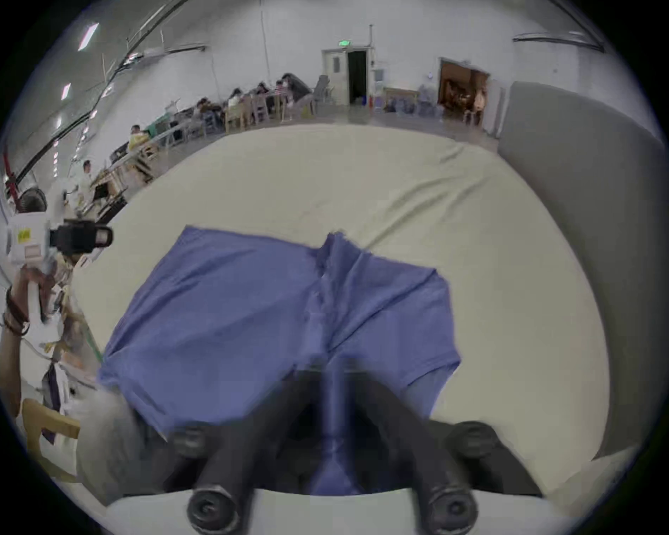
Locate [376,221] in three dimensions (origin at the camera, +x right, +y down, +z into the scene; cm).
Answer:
(8.6, -9.3, 39.5)

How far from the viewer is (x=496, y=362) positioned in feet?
0.666

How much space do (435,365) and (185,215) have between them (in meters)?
0.686

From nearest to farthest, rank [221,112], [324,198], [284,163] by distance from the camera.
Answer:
1. [324,198]
2. [284,163]
3. [221,112]

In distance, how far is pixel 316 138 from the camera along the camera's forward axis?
32.97 inches

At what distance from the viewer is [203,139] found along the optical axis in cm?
418.7

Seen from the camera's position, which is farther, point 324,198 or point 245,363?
point 324,198

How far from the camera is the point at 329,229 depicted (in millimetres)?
386

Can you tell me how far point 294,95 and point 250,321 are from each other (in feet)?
15.954

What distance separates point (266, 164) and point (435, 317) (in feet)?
2.351

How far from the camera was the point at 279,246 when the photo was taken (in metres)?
0.356

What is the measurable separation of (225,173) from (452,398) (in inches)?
35.73

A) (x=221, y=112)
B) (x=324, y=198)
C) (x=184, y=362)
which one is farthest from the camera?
(x=221, y=112)

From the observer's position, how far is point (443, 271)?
1.014ft

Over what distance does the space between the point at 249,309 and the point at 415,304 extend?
0.241 metres

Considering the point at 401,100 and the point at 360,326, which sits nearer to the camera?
the point at 360,326

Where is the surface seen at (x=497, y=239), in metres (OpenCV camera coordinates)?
(0.369, -0.063, 0.354)

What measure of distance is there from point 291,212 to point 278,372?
12.99 inches

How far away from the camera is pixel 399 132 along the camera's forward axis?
90.7 cm

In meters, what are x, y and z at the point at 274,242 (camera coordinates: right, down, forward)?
(-0.114, -0.048, 0.366)

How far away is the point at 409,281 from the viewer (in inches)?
11.51

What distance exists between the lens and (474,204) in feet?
1.439

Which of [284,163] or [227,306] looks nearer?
[227,306]
